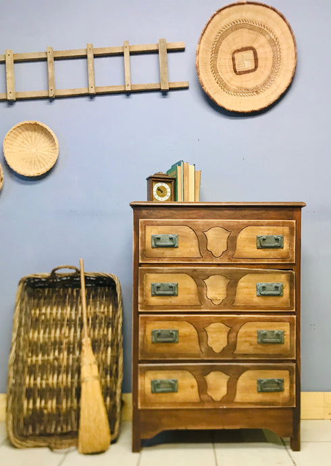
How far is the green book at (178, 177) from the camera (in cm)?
194.7
